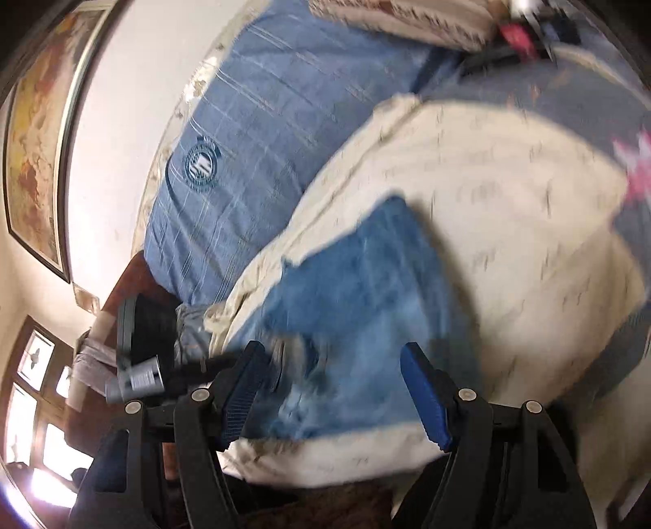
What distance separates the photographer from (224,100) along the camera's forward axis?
0.459 m

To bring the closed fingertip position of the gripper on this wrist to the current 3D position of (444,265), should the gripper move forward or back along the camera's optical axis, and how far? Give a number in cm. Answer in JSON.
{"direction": "forward", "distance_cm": 3.8}

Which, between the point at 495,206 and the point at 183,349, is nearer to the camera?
the point at 495,206

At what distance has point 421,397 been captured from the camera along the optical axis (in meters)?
0.088

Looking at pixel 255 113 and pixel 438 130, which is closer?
pixel 438 130

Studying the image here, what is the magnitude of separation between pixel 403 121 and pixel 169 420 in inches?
16.15

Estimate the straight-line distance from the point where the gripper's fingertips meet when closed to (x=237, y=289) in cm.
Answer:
61.1

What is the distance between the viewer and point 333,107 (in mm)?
425

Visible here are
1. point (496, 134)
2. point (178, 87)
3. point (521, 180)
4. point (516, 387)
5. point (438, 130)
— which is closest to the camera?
point (516, 387)

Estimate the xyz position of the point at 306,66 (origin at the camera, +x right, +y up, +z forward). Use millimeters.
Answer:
(-47, 439, 383)

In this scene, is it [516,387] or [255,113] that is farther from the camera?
[255,113]

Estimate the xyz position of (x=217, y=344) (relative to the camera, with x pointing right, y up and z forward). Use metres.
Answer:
(-0.324, -0.189, 0.656)

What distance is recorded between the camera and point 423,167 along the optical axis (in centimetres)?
22.7

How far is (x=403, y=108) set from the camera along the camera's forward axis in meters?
0.307

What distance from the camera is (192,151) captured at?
1.784 ft

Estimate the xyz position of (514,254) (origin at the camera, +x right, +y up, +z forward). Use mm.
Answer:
(118, 16, 128)

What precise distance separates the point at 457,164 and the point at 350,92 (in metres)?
0.347

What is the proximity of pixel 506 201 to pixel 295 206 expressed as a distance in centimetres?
48.9

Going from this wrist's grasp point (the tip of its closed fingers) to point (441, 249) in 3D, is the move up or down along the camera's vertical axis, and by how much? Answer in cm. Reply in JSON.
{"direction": "up", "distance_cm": 5.8}

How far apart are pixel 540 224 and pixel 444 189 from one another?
95 mm

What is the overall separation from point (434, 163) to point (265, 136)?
16.73 inches

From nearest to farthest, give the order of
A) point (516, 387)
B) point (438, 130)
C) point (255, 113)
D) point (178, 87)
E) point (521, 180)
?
point (516, 387)
point (521, 180)
point (438, 130)
point (255, 113)
point (178, 87)

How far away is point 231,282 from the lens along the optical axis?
2.356 feet

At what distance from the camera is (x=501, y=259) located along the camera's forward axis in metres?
0.134

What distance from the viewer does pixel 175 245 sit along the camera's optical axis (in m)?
0.696

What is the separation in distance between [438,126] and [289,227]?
394mm

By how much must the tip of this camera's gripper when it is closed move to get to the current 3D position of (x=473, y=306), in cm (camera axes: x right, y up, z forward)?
(9.0, 1.9, 1.2)
